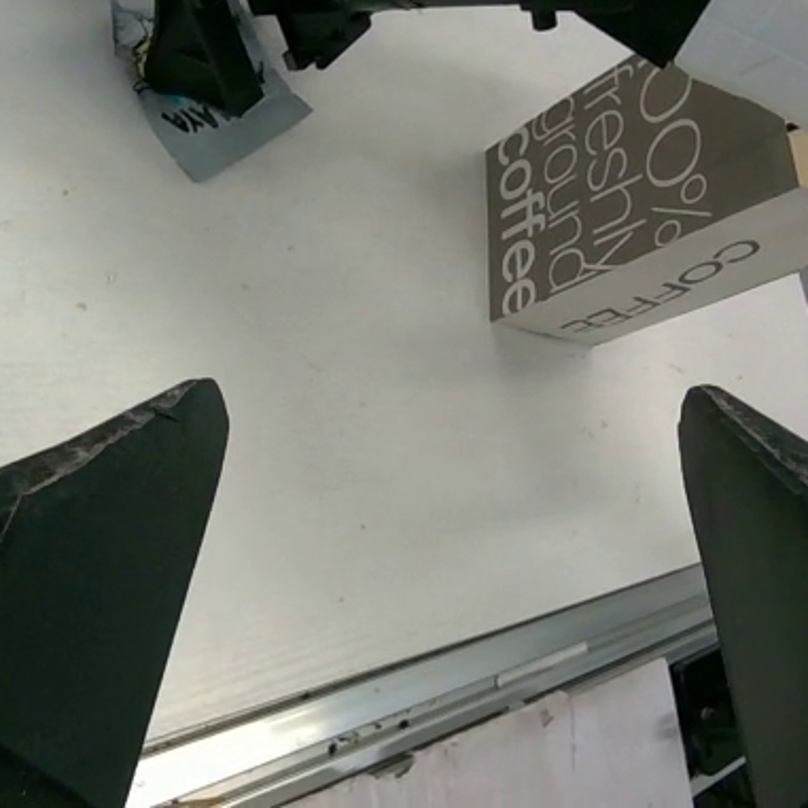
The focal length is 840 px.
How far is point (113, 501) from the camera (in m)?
0.106
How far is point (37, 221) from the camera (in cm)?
37.6
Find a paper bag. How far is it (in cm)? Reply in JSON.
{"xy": [664, 213], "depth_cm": 43.5}
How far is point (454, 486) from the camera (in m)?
0.479
